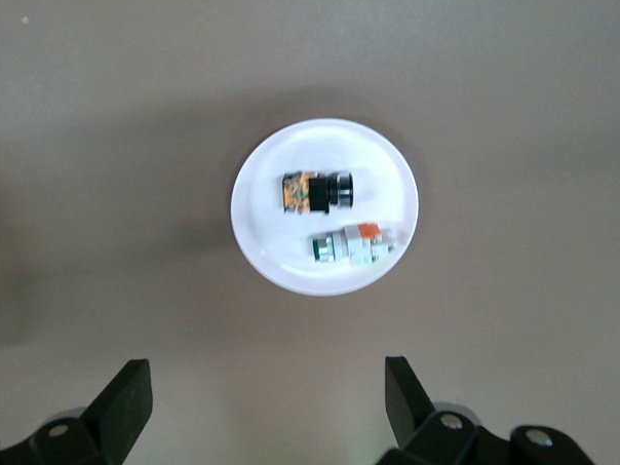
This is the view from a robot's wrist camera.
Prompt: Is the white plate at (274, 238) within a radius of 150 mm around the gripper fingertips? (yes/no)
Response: no

